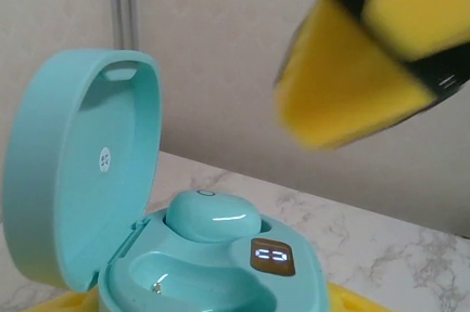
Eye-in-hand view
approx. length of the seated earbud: 0.021 metres
